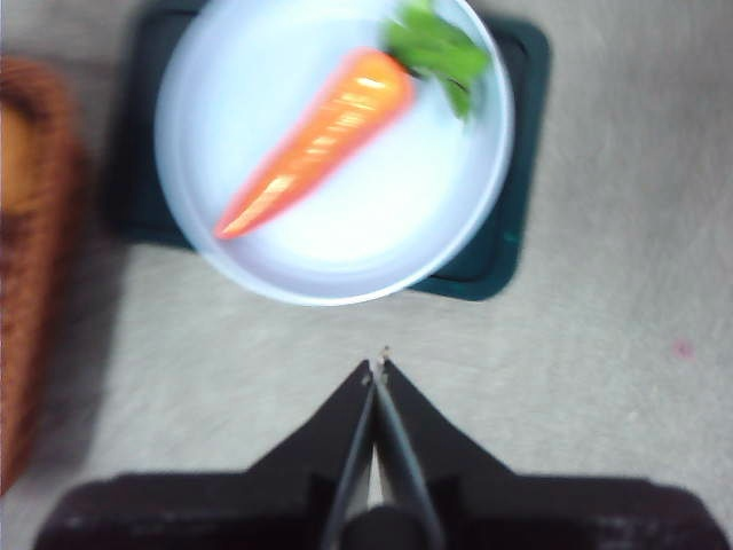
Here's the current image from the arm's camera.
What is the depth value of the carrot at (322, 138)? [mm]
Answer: approximately 271 mm
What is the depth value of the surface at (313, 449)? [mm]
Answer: approximately 86 mm
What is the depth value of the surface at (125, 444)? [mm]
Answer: approximately 332 mm
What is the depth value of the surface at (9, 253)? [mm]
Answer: approximately 322 mm
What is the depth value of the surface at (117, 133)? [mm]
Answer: approximately 340 mm
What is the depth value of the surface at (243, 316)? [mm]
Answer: approximately 319 mm
